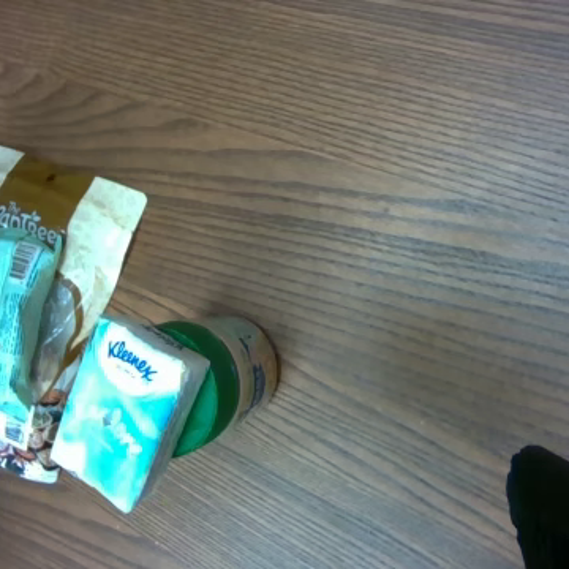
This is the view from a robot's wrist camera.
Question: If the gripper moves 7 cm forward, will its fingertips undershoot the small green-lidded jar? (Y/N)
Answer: Y.

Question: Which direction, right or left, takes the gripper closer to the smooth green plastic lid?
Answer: Left.

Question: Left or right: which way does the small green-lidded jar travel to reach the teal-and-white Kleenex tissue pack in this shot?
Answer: Left.

